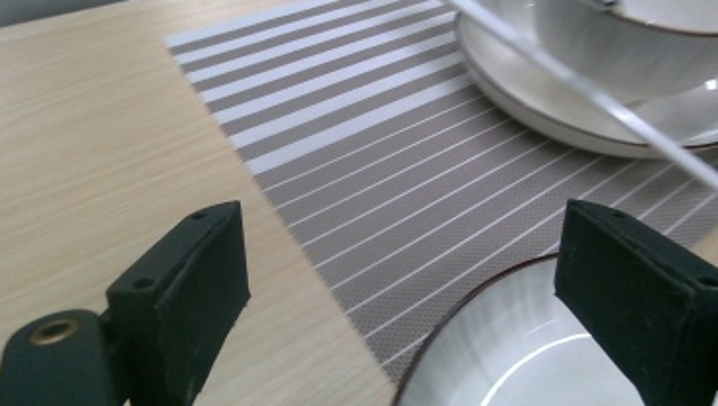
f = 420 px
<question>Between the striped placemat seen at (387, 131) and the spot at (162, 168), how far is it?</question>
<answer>0.124 m</answer>
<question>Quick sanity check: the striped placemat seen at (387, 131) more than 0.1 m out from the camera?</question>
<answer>yes</answer>
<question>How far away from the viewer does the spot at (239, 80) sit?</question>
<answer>0.267 m</answer>
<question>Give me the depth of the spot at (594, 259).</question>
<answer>0.083 m</answer>
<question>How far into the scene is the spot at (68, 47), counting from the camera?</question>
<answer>0.281 m</answer>
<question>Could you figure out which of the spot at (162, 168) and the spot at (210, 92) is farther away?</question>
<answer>the spot at (210, 92)</answer>
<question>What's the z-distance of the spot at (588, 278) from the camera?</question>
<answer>0.085 m</answer>
